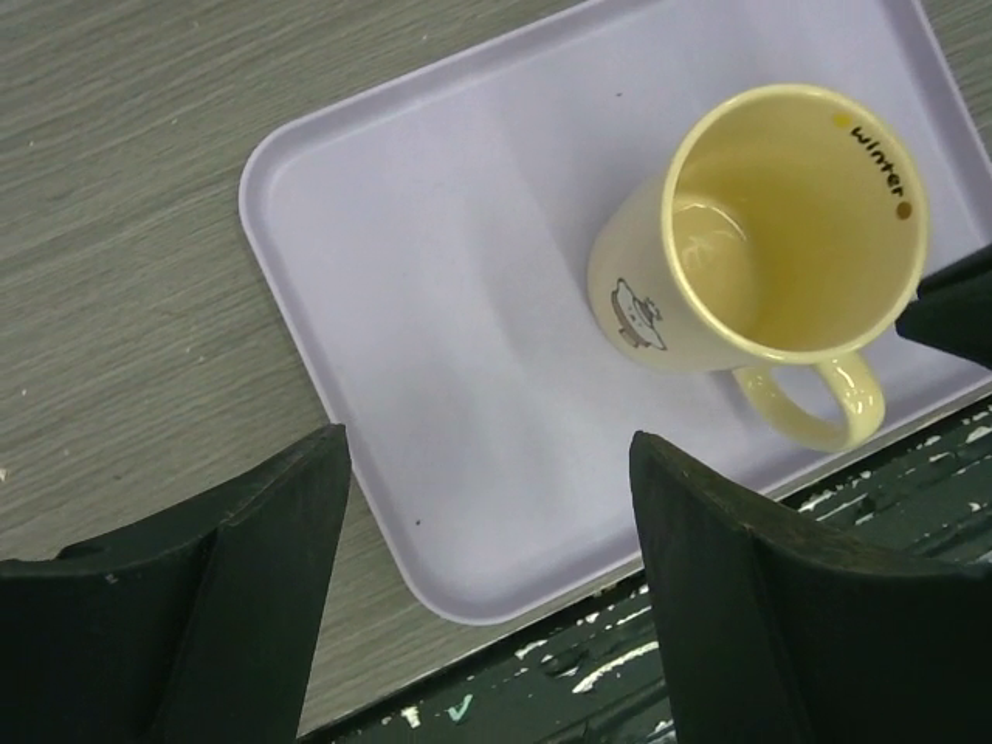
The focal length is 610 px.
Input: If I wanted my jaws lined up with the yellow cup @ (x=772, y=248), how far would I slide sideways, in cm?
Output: right 11.2 cm
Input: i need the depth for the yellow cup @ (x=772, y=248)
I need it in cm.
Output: around 24.0 cm
